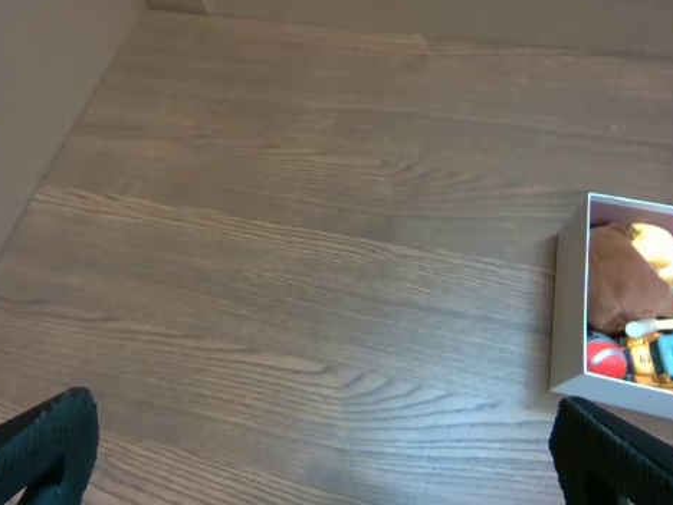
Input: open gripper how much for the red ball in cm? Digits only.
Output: 3.6
